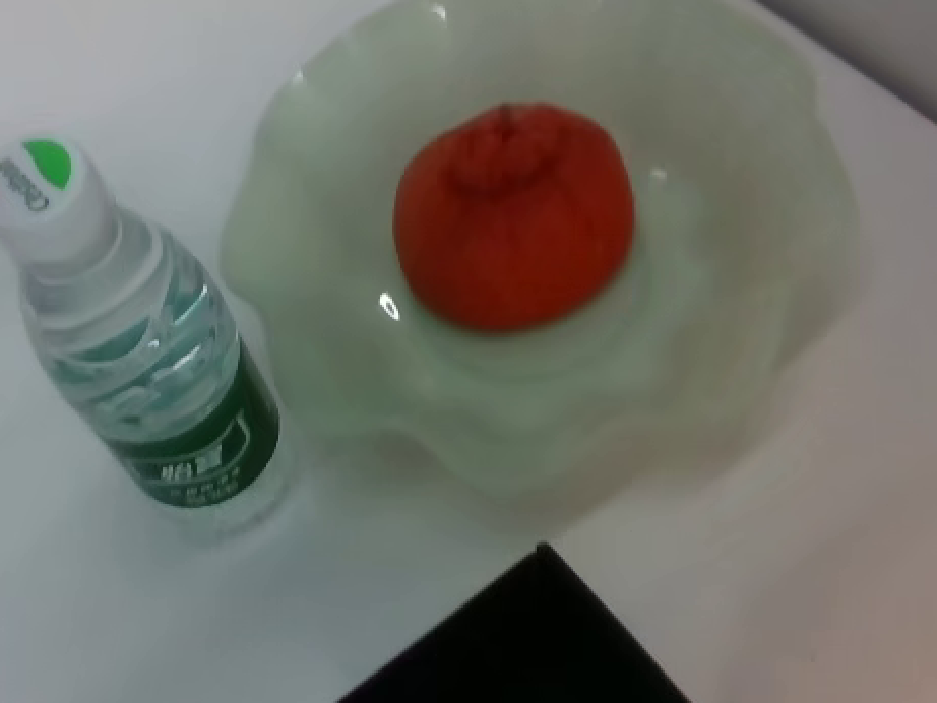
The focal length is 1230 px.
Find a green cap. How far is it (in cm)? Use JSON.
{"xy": [45, 173], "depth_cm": 32.4}
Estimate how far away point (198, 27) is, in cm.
59.0
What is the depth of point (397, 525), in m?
0.451
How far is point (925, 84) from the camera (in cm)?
48.4
